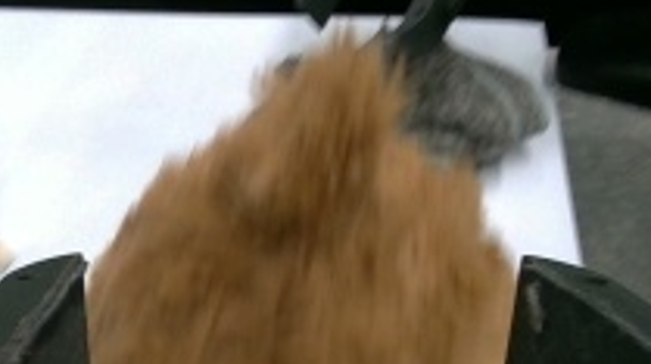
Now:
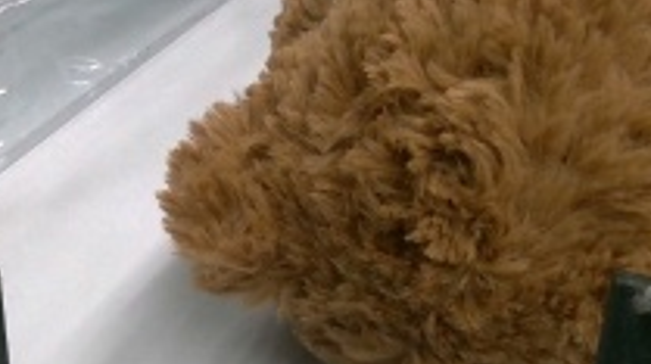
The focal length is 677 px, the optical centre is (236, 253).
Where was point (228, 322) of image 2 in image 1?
out of view
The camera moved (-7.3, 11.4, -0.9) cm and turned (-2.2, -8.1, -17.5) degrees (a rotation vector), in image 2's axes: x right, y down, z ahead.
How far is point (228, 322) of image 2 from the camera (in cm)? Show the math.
In image 1: out of view, so can't triangulate
Depth ≈ 23.0 cm
